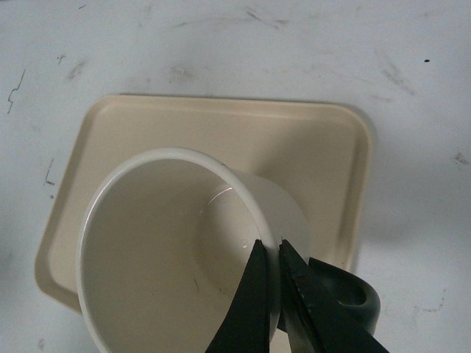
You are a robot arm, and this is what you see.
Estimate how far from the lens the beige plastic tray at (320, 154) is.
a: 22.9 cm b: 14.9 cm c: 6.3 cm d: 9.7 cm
a
